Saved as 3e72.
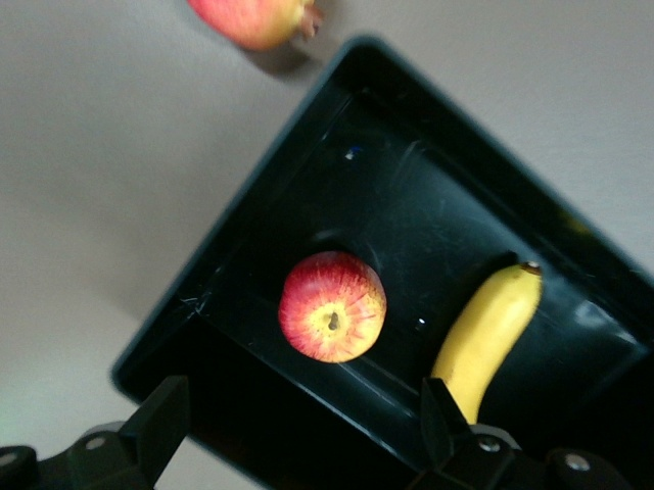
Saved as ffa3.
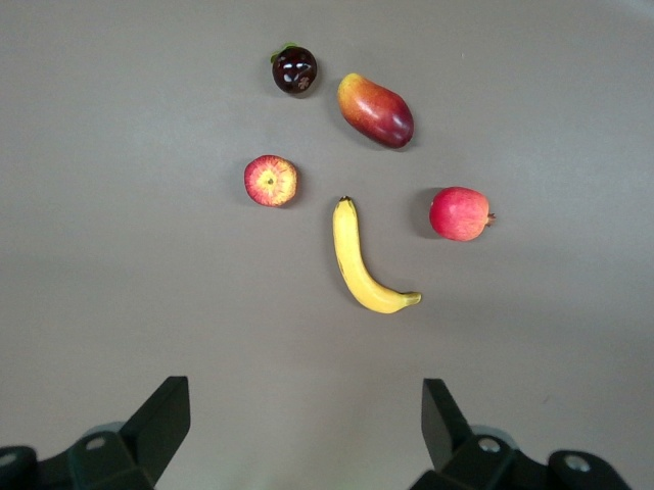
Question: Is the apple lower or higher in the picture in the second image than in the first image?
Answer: higher

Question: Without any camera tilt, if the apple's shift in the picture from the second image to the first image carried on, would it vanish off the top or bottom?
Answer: bottom

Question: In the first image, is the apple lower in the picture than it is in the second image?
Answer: yes

